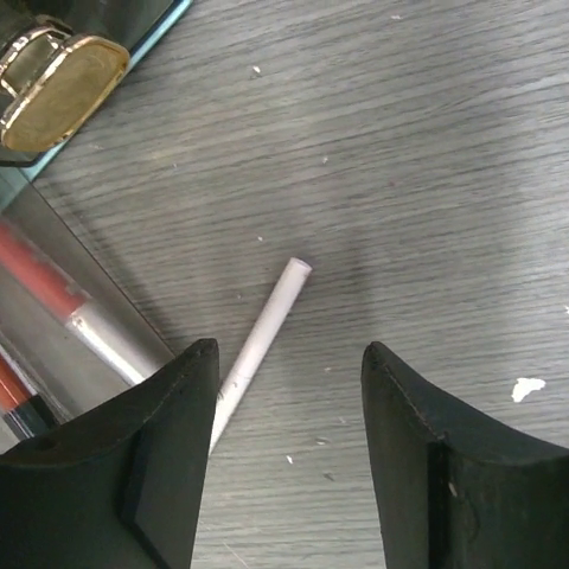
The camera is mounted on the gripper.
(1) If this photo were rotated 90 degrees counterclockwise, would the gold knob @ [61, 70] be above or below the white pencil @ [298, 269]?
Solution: below
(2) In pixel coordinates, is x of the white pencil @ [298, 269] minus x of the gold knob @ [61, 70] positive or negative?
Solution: positive
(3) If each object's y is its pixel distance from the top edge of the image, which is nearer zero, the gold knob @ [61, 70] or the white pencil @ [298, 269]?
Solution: the gold knob
